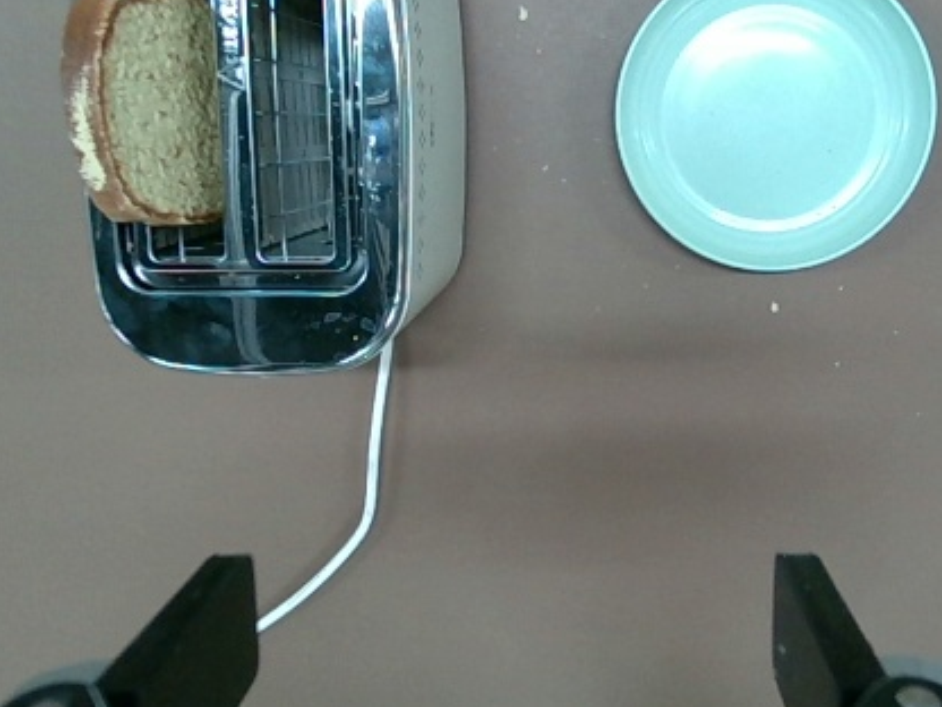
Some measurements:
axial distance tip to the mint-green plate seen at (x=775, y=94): 409 mm
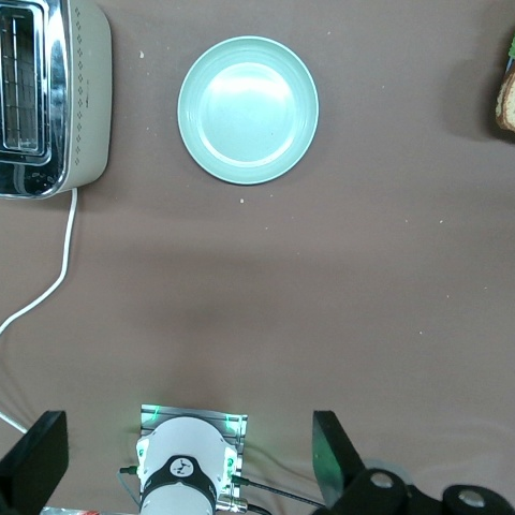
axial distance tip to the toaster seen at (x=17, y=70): 310 mm
